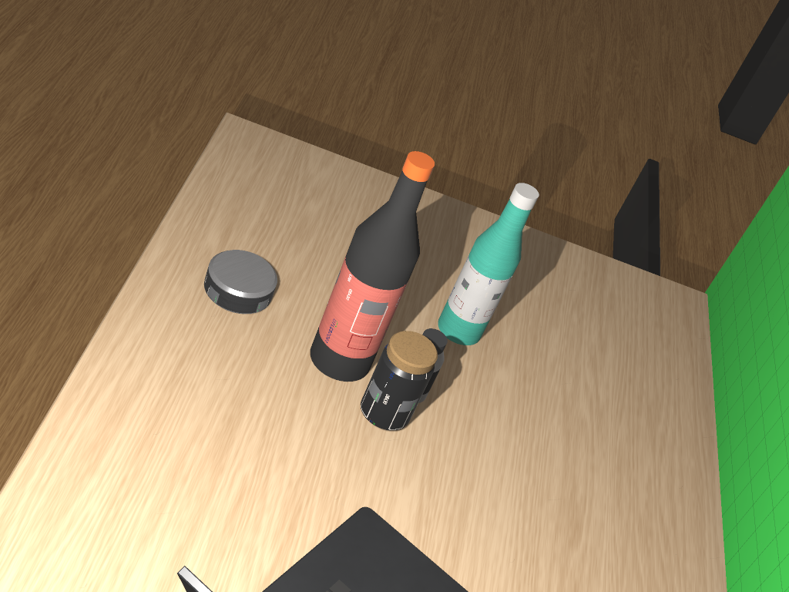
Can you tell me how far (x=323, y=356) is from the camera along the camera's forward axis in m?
1.351

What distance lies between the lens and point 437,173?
307.8 cm

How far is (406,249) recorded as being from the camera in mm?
1248

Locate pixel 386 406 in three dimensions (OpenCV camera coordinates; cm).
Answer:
(-0.9, 12.4, 129.6)

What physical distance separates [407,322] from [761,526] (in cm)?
49.1

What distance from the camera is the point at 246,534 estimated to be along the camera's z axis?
1160 millimetres

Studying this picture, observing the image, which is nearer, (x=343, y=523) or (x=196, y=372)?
(x=343, y=523)

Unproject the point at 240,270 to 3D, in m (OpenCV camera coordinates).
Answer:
(-0.187, -0.031, 1.397)

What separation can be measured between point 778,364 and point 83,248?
1539 millimetres

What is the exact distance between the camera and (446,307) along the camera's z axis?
4.834 ft

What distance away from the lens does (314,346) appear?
4.477ft

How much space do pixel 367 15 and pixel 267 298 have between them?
7.844ft

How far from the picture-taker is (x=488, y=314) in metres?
1.453

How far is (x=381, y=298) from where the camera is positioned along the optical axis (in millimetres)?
1280

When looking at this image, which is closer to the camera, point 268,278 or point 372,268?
point 372,268

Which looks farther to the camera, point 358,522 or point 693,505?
point 693,505

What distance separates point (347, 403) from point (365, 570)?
0.773 ft

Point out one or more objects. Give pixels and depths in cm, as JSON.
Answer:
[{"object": "bottle", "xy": [372, 279], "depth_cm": 126.1}, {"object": "jar", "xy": [399, 380], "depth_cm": 126.8}]
